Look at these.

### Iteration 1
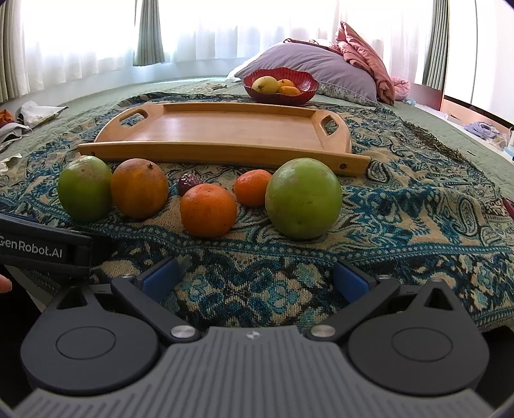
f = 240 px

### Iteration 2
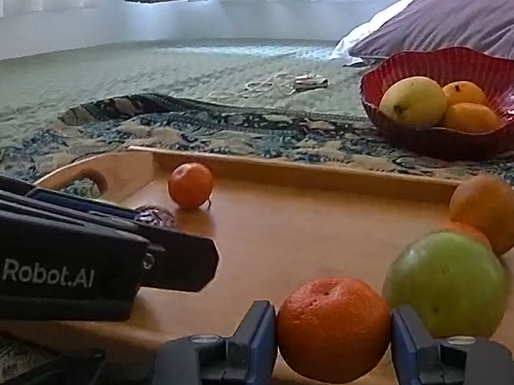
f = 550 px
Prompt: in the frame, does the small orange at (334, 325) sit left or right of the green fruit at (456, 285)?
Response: left

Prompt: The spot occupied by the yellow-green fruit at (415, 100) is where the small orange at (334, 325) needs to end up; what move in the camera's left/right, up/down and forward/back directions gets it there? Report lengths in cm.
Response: right by 8.7 cm, up by 12.5 cm, forward by 45.1 cm

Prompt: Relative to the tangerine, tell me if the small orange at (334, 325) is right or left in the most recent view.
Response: left

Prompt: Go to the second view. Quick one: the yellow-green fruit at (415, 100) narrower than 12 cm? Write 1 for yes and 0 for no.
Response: 1

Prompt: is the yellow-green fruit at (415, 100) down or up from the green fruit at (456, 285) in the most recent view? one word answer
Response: up

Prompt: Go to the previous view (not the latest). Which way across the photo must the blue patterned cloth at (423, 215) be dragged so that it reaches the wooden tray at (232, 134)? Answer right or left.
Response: left

